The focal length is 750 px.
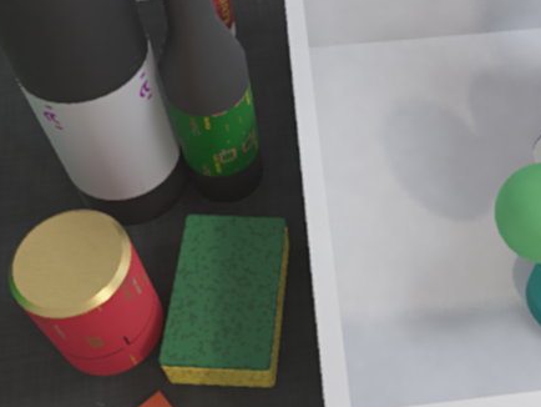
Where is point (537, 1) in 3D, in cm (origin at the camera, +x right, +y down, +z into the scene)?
(24.6, -18.5, 66.0)

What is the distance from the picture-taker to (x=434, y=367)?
531mm

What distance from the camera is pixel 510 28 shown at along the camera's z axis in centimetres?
68.8

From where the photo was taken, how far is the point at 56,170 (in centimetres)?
65.2

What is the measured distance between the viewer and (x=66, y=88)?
0.473 metres

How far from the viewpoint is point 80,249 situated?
483 millimetres

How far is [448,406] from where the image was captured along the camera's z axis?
40.1cm

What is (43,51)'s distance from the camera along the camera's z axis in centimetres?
44.5

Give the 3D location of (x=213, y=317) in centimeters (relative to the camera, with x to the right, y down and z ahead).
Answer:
(-3.8, 7.8, 52.7)

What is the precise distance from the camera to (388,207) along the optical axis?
0.602 metres

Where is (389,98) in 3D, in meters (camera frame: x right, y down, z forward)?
(0.106, -0.094, 0.661)

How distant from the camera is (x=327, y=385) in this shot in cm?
41.3
